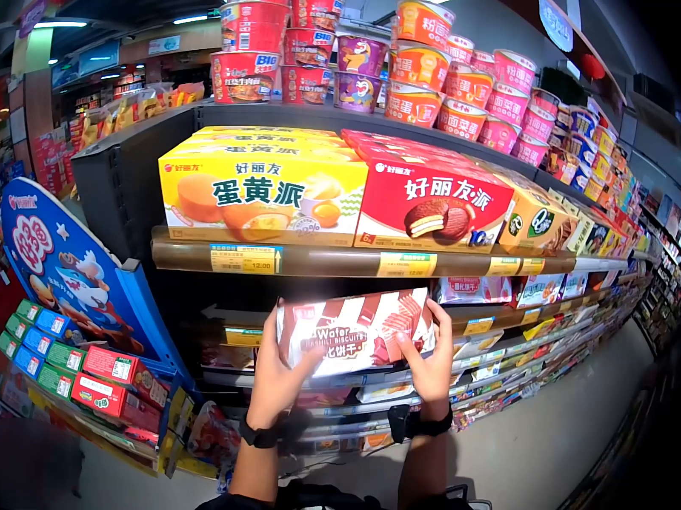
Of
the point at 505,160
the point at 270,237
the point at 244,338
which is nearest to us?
the point at 270,237

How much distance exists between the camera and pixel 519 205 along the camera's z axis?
369mm

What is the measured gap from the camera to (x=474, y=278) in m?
0.531

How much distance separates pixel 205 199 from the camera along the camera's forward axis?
0.255 metres

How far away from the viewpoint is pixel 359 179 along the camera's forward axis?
276 millimetres

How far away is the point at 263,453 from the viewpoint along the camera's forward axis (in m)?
0.272

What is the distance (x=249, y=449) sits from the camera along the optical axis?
0.861 feet

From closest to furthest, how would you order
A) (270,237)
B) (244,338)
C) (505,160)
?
(270,237) < (244,338) < (505,160)

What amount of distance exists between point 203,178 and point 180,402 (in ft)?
1.259

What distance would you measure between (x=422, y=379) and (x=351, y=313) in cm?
14.3

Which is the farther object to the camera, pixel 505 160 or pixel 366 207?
pixel 505 160

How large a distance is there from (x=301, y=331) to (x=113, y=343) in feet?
1.093

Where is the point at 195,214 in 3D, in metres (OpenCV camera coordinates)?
(-0.164, -0.047, 0.263)

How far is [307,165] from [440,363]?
0.315 m

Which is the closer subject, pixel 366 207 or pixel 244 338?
pixel 366 207

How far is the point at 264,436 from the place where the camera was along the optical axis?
0.265 metres

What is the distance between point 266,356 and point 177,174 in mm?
246

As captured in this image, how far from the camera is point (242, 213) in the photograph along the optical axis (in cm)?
27.3

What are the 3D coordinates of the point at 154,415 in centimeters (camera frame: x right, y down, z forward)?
(-26.2, 24.0, 25.3)

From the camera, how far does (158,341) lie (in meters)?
0.296

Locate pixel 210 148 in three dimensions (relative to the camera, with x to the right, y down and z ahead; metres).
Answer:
(-0.141, -0.118, 0.245)

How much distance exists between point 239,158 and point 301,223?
10.2 cm

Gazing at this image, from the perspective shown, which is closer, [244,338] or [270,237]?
[270,237]
